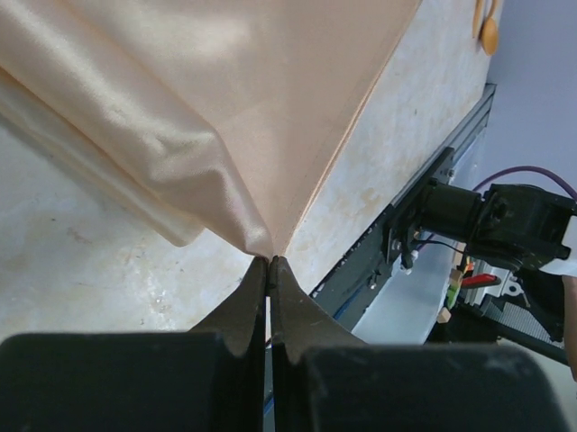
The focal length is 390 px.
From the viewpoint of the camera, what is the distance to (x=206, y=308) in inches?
8.68

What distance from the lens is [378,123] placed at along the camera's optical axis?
330 millimetres

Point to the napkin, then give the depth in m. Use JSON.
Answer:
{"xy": [242, 90], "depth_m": 0.176}

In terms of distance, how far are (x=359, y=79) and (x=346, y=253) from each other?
189mm

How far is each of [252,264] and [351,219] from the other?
0.228 m

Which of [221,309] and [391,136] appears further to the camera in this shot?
[391,136]

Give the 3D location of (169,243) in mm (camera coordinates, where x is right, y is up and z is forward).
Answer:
(-56, -13, 180)

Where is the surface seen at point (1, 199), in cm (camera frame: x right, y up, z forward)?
(-8.9, 0.5, 11.6)

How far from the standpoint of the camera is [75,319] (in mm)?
152

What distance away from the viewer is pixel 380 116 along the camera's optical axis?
0.330m

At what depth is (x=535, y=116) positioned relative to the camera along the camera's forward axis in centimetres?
65.7

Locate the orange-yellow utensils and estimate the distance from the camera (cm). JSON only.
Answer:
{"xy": [488, 22], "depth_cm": 48.0}

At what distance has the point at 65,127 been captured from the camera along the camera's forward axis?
4.73 inches

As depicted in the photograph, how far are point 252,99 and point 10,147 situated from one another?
3.99 inches

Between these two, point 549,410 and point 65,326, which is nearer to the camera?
point 549,410

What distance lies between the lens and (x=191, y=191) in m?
0.132

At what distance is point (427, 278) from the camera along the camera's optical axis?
0.706 meters

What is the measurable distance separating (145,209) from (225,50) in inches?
2.96
